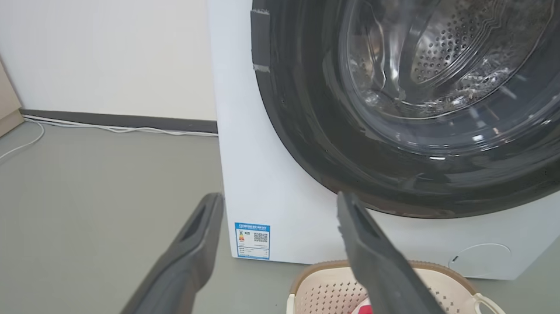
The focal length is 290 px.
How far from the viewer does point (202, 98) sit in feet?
3.264

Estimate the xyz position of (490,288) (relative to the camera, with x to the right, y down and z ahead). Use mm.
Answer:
(443, 278, 583)

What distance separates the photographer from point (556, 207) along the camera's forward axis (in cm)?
44.6

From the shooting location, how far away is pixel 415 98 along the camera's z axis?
0.402 meters

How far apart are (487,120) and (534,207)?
193 millimetres

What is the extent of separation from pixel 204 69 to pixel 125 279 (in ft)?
2.070

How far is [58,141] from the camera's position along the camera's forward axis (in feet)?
3.294

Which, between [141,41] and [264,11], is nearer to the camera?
[264,11]

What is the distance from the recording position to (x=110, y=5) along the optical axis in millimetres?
833

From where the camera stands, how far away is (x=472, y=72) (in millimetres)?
377

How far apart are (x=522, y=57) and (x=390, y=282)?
0.435 metres

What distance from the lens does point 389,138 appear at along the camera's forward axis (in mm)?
405

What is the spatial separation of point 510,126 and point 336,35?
0.268m

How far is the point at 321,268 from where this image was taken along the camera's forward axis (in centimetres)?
46.7

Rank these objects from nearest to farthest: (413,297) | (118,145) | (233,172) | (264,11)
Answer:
(413,297) → (264,11) → (233,172) → (118,145)

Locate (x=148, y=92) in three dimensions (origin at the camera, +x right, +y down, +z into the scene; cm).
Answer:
(-46.0, -22.7, 100.8)

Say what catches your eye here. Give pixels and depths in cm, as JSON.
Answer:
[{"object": "basket", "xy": [455, 301], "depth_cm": 45.7}]

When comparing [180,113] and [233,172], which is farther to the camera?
[180,113]
